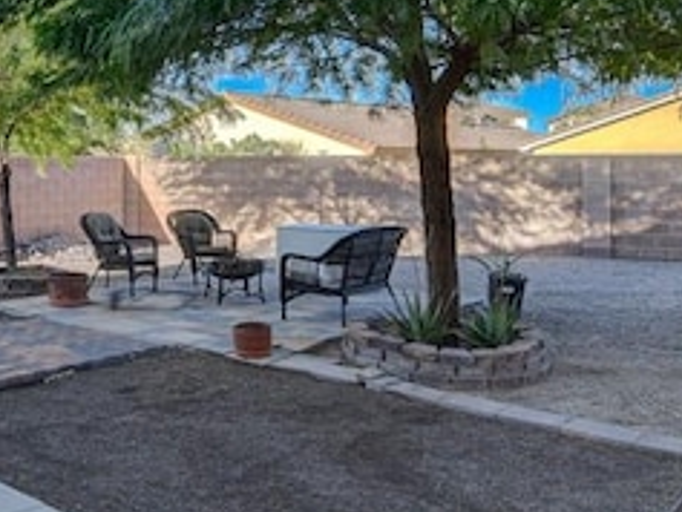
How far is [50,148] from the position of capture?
938cm

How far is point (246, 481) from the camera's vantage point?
13.4ft

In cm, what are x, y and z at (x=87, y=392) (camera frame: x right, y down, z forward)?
(-166, 90, 545)

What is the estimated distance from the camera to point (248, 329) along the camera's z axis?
650cm

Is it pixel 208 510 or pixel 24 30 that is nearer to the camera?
pixel 208 510

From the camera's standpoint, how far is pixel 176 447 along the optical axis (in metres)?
4.50

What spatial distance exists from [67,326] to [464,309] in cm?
341

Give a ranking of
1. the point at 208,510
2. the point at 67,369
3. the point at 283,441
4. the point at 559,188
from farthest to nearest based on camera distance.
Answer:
the point at 559,188 > the point at 67,369 > the point at 283,441 > the point at 208,510

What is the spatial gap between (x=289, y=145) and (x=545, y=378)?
19.7m

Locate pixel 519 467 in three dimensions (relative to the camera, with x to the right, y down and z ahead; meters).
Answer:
(0.78, 0.98, 4.52)

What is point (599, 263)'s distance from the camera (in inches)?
538

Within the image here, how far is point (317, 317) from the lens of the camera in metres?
8.31

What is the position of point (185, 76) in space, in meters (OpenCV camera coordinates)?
(-1.19, -1.37, 6.34)

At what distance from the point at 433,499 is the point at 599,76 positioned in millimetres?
3960

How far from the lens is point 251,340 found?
6.47 m

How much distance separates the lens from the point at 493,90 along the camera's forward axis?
771cm

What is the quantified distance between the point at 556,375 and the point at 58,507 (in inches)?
155

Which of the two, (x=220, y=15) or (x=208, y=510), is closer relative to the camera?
(x=208, y=510)

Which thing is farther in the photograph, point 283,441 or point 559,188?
point 559,188

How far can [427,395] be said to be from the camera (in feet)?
18.6

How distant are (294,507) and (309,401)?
5.44ft

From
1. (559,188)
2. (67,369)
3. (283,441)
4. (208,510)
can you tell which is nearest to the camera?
(208,510)

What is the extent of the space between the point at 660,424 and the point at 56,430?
11.0ft
